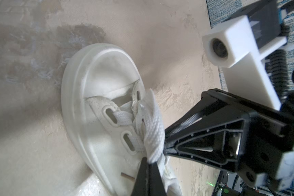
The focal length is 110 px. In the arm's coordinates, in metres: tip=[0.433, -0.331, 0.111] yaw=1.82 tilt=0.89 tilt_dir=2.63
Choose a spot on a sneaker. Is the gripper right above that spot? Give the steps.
Sneaker: pixel (101, 71)
Spot straight below the gripper: (132, 157)
Offset right in the picture ≈ -0.028 m
Offset up in the picture ≈ 0.079 m
Picture right, in the arm's axes = (cos(yaw), sin(yaw)) = (cos(1.82), sin(1.82)) = (-0.247, 0.969)
Picture up, in the arm's axes = (-sin(yaw), cos(yaw)) = (-0.969, -0.247)
Move = offset right × picture right + offset up × picture up = -0.028 × (-0.247, 0.969) + 0.079 × (-0.969, -0.247) = (-0.070, -0.047) m
Goal = tip + move = (0.433, -0.331) + (-0.070, -0.047) = (0.363, -0.378) m
Distance to move = √((-0.070)² + (-0.047)²) = 0.084 m
Lined up (within 0.02 m)? 0.084 ≥ 0.02, so no
